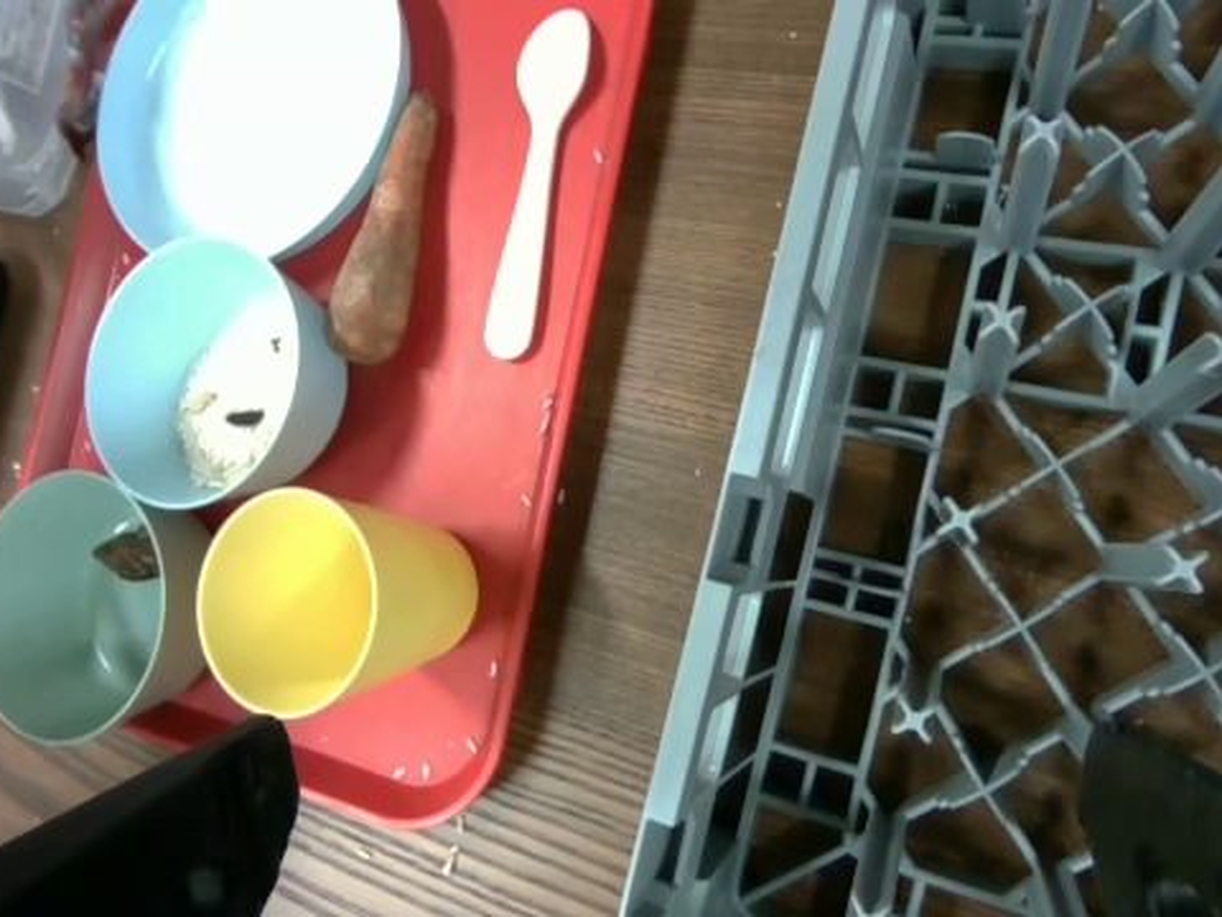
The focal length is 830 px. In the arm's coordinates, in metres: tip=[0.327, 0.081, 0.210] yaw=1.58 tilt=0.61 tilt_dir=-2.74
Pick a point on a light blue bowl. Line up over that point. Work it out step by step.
Light blue bowl: at (204, 278)
Going straight down, the gripper lands at: (844, 625)
Gap right in the picture ≈ -0.281 m
Gap up in the picture ≈ 0.150 m
Picture right, in the arm's axes = (cos(yaw), sin(yaw)) = (cos(1.58), sin(1.58)) = (-0.009, 1.000)
Picture up, in the arm's axes = (-sin(yaw), cos(yaw)) = (-1.000, -0.009)
Move = gap right × picture right + gap up × picture up = -0.281 × (-0.009, 1.000) + 0.150 × (-1.000, -0.009) = (-0.147, -0.282) m
Goal = tip + move = (0.327, 0.081) + (-0.147, -0.282) = (0.180, -0.201) m
Distance to move = √((-0.147)² + (-0.282)²) = 0.318 m
Lined up already (within 0.02 m)? 0.318 ≥ 0.02, so no
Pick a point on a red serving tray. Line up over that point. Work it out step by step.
Red serving tray: at (449, 444)
Going straight down, the gripper lands at: (844, 625)
Gap right in the picture ≈ -0.169 m
Gap up in the picture ≈ 0.074 m
Picture right, in the arm's axes = (cos(yaw), sin(yaw)) = (cos(1.58), sin(1.58)) = (-0.009, 1.000)
Picture up, in the arm's axes = (-sin(yaw), cos(yaw)) = (-1.000, -0.009)
Move = gap right × picture right + gap up × picture up = -0.169 × (-0.009, 1.000) + 0.074 × (-1.000, -0.009) = (-0.072, -0.170) m
Goal = tip + move = (0.327, 0.081) + (-0.072, -0.170) = (0.255, -0.089) m
Distance to move = √((-0.072)² + (-0.170)²) = 0.185 m
Lined up already (within 0.02 m)? 0.185 ≥ 0.02, so no
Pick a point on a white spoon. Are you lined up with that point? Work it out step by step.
White spoon: at (551, 77)
Going straight down, the gripper lands at: (844, 625)
Gap right in the picture ≈ -0.122 m
Gap up in the picture ≈ 0.234 m
Picture right, in the arm's axes = (cos(yaw), sin(yaw)) = (cos(1.58), sin(1.58)) = (-0.009, 1.000)
Picture up, in the arm's axes = (-sin(yaw), cos(yaw)) = (-1.000, -0.009)
Move = gap right × picture right + gap up × picture up = -0.122 × (-0.009, 1.000) + 0.234 × (-1.000, -0.009) = (-0.233, -0.124) m
Goal = tip + move = (0.327, 0.081) + (-0.233, -0.124) = (0.094, -0.043) m
Distance to move = √((-0.233)² + (-0.124)²) = 0.264 m
Lined up (within 0.02 m)? 0.264 ≥ 0.02, so no
